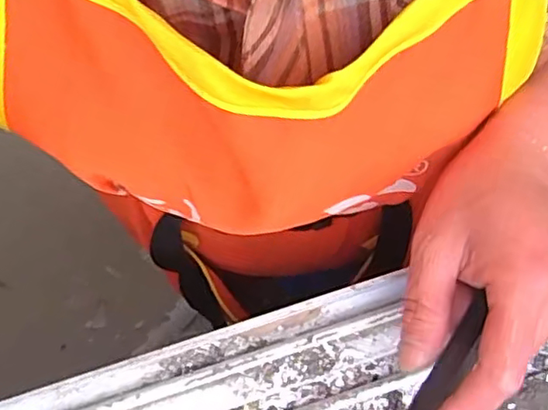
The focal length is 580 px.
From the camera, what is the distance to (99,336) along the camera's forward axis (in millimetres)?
1284

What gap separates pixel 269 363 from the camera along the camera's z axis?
0.965ft

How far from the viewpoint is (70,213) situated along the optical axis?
1.449 metres

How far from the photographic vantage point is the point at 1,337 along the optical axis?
50.78 inches

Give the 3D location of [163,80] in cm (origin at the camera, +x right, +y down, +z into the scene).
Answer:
(-3.8, -4.4, 21.4)

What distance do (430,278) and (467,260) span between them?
1.8cm

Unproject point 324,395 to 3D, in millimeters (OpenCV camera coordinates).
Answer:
(27, 99, 293)

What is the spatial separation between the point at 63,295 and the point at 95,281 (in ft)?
0.236

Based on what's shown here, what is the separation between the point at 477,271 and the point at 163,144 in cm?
13.9

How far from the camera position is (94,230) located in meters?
1.425

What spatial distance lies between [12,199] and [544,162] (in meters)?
1.427

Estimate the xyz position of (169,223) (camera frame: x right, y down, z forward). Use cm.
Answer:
(-7.2, 1.4, 42.4)

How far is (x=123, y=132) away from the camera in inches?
9.67

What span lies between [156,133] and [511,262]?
149 mm

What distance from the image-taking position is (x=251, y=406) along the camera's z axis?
11.57 inches

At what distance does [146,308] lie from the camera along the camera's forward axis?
1314mm

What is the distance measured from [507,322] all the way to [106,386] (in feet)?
0.666

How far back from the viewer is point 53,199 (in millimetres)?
1474
